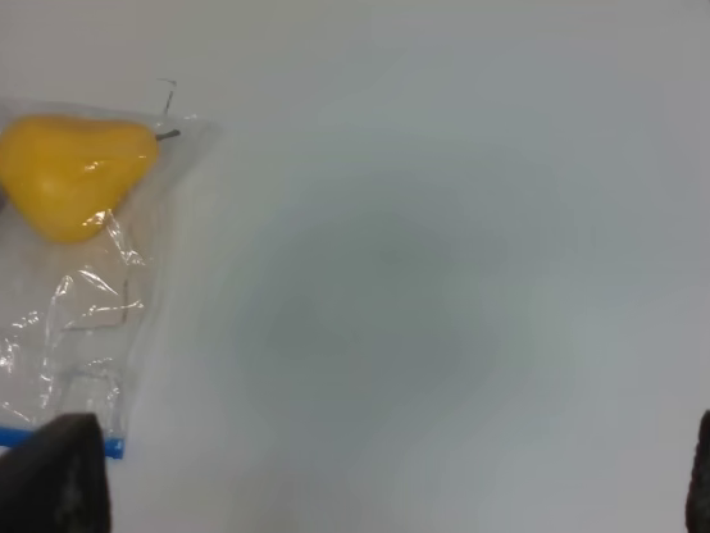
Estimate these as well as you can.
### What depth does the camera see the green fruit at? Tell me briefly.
There isn't a green fruit in this view.

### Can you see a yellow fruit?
yep

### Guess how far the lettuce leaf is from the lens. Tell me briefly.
I can't answer that: there isn't a lettuce leaf in the photo.

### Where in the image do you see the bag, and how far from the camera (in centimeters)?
66,329, 46.2 cm

